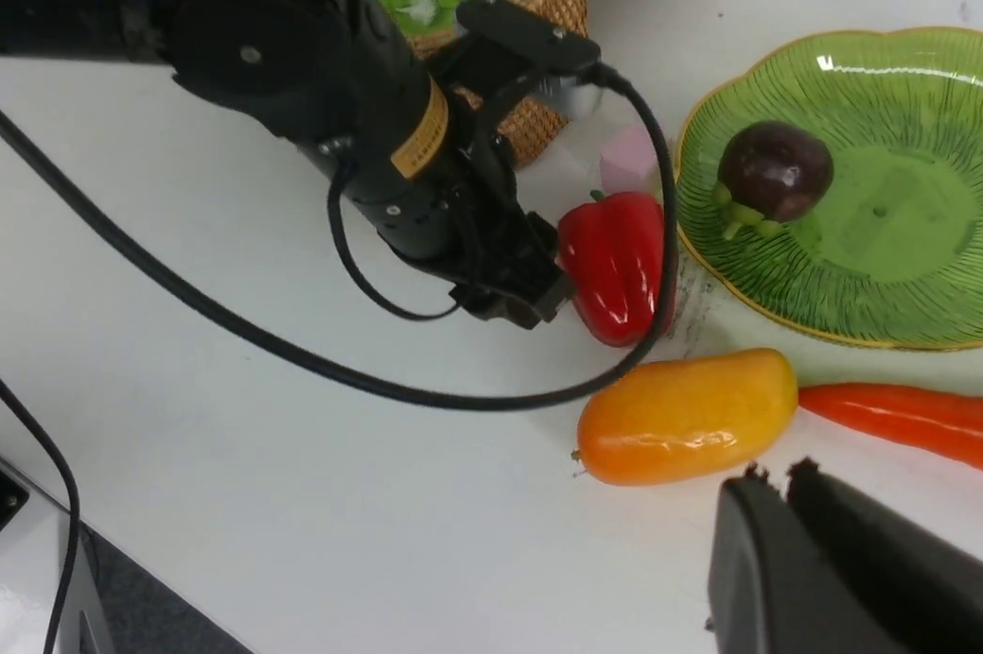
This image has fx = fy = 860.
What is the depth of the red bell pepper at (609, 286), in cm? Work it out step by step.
Actual span: about 8.9 cm
Endpoints: (608, 344), (611, 195)
Span in pixels = sqrt((611 - 608)^2 + (344 - 195)^2) = 149 px
Depth = focal length * actual span / span in pixels = 860 * 8.9 / 149 = 51.4 cm
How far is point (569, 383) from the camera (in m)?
0.52
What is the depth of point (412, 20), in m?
0.71
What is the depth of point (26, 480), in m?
0.59
